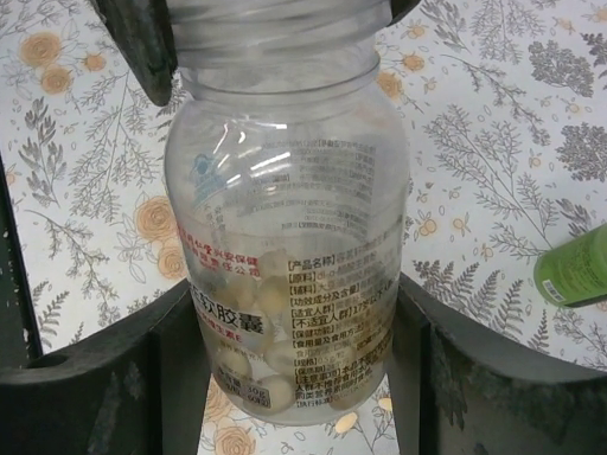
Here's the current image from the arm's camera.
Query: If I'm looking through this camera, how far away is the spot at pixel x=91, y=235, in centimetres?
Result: 38.5 centimetres.
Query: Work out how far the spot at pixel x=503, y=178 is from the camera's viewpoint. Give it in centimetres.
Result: 40.9 centimetres.
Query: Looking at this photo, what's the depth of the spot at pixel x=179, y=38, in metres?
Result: 0.069 metres.
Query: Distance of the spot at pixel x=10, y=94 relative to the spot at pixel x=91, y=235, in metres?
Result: 0.167 metres.
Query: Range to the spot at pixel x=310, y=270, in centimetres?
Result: 8.6 centimetres.
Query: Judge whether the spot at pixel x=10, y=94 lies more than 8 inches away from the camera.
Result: Yes.
